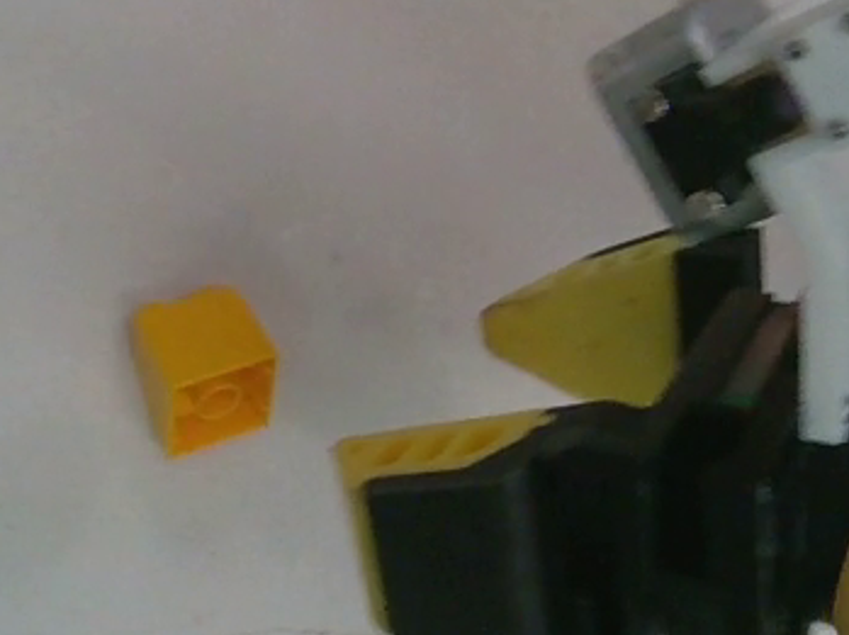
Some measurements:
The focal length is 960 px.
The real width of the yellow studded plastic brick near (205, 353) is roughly 3.6 cm.
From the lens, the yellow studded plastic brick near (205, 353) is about 25.8 cm away.
